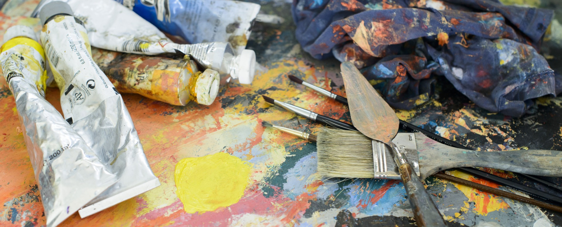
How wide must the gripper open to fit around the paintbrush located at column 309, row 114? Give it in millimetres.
7 millimeters
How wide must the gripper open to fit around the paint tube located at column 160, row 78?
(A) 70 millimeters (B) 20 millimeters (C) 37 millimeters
C
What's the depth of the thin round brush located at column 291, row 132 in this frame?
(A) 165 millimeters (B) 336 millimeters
B
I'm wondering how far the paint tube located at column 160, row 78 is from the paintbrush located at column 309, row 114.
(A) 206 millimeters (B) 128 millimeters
B
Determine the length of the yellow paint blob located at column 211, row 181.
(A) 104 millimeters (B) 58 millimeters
B
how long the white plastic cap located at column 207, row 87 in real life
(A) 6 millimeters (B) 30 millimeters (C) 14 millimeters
B
